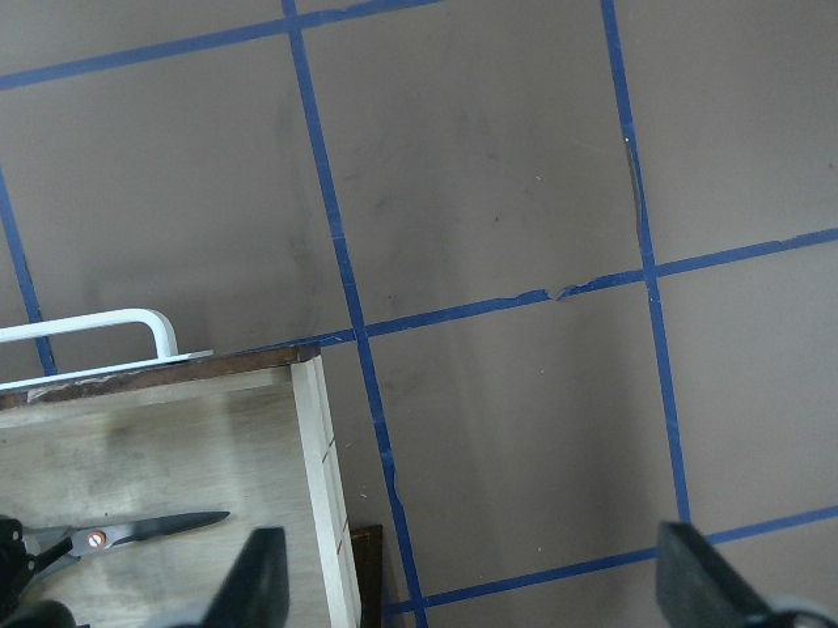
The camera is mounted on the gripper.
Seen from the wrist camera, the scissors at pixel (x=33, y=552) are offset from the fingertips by twenty-four centimetres left.
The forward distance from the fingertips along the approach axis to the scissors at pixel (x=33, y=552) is nineteen centimetres.
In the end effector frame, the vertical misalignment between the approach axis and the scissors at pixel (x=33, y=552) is ten centimetres down.
